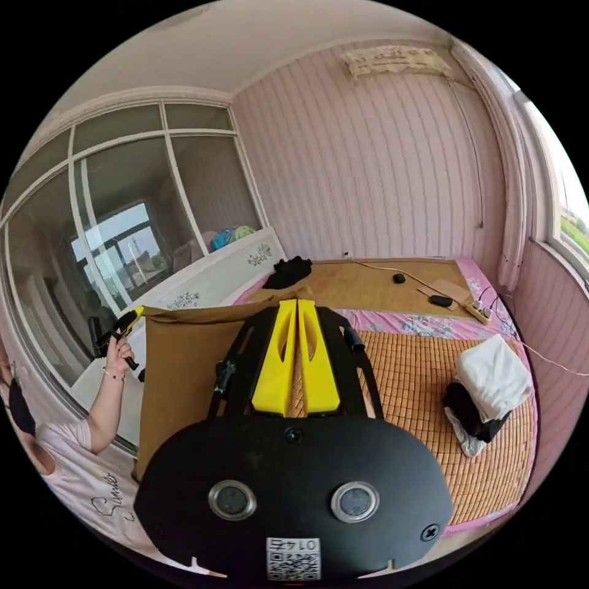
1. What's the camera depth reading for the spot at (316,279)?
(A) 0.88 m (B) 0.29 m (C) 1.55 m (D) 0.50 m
(C) 1.55 m
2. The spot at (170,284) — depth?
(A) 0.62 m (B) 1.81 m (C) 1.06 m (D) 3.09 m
(C) 1.06 m
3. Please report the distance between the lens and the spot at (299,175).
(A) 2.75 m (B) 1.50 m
(B) 1.50 m
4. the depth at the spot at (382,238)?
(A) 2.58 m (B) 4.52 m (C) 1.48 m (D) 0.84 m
(C) 1.48 m
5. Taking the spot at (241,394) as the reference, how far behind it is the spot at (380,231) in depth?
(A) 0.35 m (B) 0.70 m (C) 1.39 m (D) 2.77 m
(C) 1.39 m
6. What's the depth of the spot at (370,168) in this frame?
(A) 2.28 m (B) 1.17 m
(B) 1.17 m
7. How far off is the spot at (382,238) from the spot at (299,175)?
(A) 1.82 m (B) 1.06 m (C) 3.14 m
(B) 1.06 m
